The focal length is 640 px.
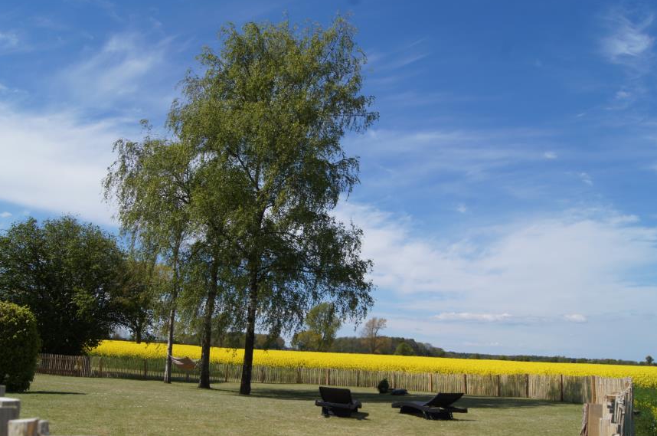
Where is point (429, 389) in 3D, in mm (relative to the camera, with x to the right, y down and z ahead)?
(5695, 9635, 35681)

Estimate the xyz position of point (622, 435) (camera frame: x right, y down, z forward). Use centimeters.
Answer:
(352, 260, 763)

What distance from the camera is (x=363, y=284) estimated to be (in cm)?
2920

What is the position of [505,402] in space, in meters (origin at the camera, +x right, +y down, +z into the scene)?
(7.93, 8.30, 28.60)

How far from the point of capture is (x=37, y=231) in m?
43.9

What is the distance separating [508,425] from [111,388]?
46.7 ft

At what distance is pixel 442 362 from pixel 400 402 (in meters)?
24.4

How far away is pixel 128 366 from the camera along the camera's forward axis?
38367mm

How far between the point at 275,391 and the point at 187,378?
9.29m

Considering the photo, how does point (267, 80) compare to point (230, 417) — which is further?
point (267, 80)

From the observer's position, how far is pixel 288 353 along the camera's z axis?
5075cm

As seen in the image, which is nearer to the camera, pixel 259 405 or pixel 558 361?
pixel 259 405

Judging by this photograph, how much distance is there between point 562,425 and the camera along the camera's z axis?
1883 centimetres

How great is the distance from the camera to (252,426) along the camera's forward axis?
13.7m

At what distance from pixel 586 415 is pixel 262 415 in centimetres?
1137

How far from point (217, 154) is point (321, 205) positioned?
523cm

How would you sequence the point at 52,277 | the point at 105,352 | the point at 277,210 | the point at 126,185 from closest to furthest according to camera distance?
the point at 277,210 < the point at 126,185 < the point at 52,277 < the point at 105,352

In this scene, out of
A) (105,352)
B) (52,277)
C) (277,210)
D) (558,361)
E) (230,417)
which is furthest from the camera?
(558,361)

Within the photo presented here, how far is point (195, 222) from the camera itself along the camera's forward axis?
27632mm

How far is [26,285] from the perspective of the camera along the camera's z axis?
4249 cm

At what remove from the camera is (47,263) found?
4306 centimetres

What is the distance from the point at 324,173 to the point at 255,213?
3.66 metres

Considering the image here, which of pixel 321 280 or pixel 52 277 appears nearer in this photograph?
pixel 321 280
